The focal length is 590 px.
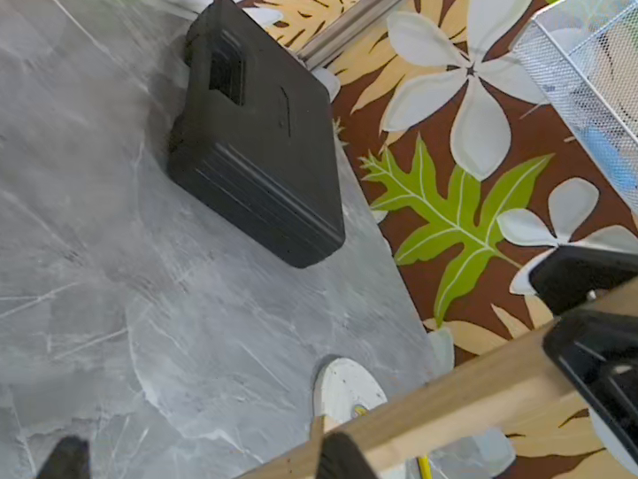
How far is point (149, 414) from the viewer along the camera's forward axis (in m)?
0.409

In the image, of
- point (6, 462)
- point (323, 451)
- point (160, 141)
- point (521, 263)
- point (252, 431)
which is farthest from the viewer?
point (521, 263)

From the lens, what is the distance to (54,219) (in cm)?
39.9

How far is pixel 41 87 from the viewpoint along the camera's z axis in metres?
0.435

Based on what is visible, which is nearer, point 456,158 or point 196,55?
point 196,55

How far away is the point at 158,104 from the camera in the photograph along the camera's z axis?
552 millimetres

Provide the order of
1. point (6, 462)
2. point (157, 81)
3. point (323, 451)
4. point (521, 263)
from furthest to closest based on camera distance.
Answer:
point (521, 263) → point (157, 81) → point (6, 462) → point (323, 451)

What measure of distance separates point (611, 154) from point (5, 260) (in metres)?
0.586

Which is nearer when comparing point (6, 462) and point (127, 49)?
point (6, 462)

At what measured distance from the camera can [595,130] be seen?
0.661 metres

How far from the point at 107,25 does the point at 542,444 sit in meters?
0.664

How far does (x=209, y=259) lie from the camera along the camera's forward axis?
521 mm

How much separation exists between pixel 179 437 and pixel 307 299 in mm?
228

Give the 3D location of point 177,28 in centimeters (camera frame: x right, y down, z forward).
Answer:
(-16.3, -22.6, 64.0)

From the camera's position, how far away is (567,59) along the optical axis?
62.5 cm

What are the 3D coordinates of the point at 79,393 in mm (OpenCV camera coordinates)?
(-152, 90, 369)

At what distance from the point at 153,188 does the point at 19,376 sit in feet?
0.659

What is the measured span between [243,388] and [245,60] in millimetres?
301

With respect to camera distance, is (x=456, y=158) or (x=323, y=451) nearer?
(x=323, y=451)

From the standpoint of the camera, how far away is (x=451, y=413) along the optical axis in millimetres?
204

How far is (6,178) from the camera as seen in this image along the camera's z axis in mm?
377

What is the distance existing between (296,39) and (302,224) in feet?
1.399

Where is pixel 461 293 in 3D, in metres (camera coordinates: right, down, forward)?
(0.174, 0.058, 0.847)
